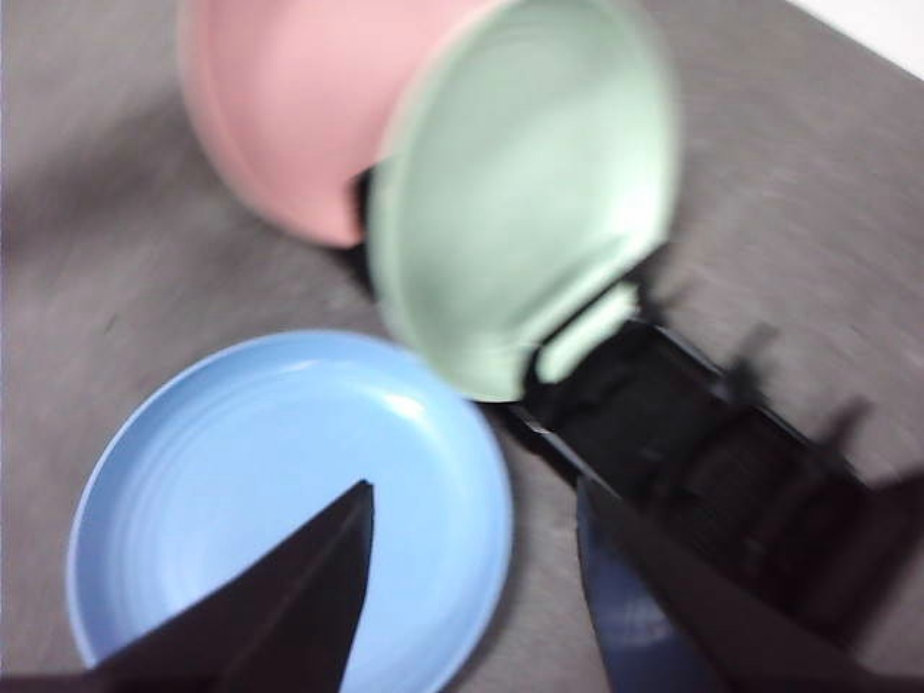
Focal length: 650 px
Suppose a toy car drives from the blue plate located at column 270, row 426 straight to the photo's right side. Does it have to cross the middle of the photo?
Yes
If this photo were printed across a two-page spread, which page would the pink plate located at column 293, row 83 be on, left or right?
Left
